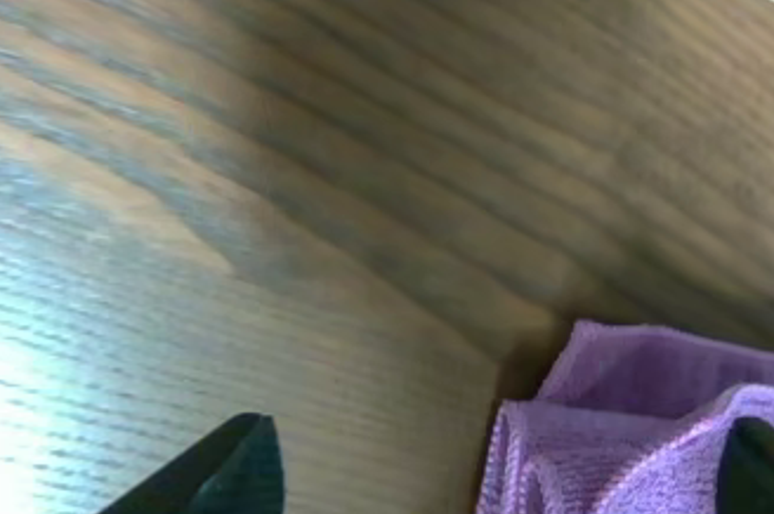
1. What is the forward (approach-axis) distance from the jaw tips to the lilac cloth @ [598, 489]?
Approximately 0.067 meters.
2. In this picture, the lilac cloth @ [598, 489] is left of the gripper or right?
Right.
